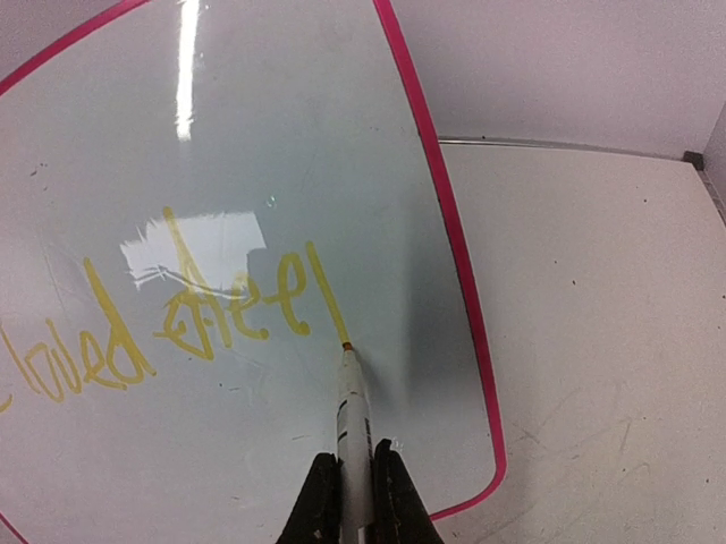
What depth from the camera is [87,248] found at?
0.128 m

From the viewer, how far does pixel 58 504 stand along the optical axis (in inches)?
6.27

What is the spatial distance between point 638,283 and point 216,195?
32.2 centimetres

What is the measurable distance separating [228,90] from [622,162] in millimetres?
416

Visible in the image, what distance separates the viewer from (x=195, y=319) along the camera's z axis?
14.0 centimetres

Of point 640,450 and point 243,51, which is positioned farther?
point 640,450

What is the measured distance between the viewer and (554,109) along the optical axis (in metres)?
0.375

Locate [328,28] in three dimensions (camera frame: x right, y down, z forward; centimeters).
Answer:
(-0.9, -8.4, 11.7)

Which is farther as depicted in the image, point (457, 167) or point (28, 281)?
point (457, 167)

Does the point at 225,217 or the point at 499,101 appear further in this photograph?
the point at 499,101

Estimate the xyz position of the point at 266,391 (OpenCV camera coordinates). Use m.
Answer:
(-0.036, 0.048, 0.152)

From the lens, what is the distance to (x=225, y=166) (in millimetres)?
127

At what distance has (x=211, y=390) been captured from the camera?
149 mm

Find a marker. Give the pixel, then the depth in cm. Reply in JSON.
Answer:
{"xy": [354, 408], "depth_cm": 11.2}

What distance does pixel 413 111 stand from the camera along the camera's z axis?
0.127 metres

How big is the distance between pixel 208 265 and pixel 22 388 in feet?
0.418

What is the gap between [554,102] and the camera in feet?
1.210

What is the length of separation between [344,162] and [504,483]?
215 mm
